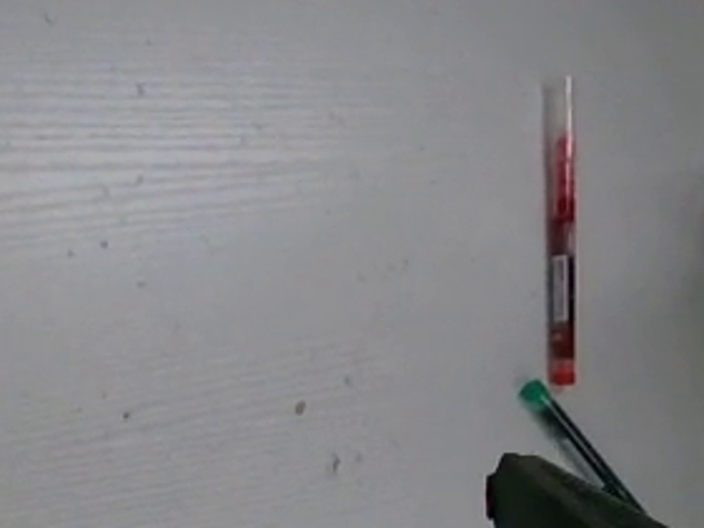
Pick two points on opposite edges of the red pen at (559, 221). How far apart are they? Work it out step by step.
Actual size: about 14.2 cm
Endpoints: (559, 81), (559, 386)
Size in pixels = 386 - 81 = 305 px
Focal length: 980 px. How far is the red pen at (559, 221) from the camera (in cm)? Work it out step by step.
Depth = focal length * actual size / size in pixels = 980 * 14.2 / 305 = 45.6 cm
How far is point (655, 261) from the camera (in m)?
0.47
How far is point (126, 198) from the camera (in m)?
0.36
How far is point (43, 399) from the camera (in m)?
0.34
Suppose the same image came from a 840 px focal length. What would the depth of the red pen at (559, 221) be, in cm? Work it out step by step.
Depth = focal length * actual size / size in pixels = 840 * 14.2 / 305 = 39.1 cm
